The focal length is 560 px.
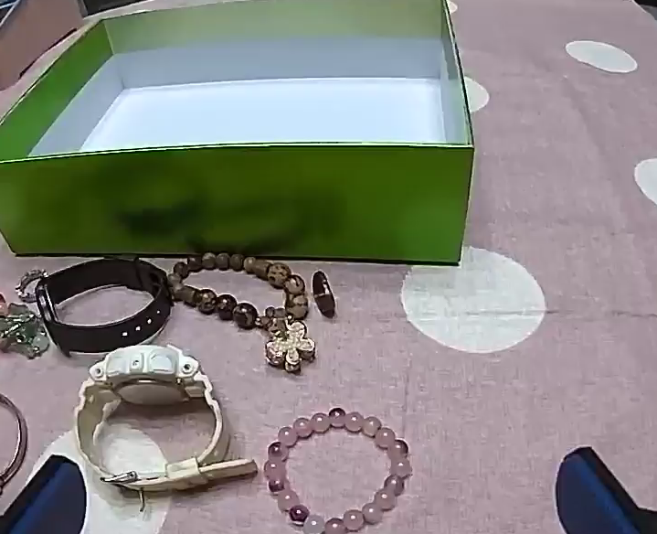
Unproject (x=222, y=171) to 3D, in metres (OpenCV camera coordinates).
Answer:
(-0.049, -0.045, 0.258)

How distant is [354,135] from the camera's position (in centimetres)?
37.4

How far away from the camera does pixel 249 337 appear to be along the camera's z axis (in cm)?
26.7

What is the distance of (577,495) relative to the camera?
97 mm

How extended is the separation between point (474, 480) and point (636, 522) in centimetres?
13.8

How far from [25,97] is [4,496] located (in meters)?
0.247

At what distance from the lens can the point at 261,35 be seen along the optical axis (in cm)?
40.9

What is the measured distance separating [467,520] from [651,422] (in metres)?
0.098

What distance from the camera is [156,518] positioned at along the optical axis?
204 mm

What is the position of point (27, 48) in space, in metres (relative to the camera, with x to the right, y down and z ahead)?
(-0.331, -0.246, 0.527)

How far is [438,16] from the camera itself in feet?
1.259

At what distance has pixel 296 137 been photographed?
1.237 feet

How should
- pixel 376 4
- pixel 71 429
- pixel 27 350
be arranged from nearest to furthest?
pixel 71 429 < pixel 27 350 < pixel 376 4

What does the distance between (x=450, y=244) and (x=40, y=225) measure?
0.754 ft

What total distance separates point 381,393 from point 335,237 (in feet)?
0.276

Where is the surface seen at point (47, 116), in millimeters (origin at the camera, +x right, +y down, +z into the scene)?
(-194, -106, 346)

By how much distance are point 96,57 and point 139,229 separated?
0.203 meters

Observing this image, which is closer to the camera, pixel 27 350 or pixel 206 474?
pixel 206 474

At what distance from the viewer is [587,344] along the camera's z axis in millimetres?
248

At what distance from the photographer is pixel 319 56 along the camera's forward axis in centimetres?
41.8

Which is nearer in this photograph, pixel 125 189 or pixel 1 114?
pixel 125 189

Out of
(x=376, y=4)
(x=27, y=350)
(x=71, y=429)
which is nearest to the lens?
(x=71, y=429)

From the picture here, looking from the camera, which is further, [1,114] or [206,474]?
[1,114]
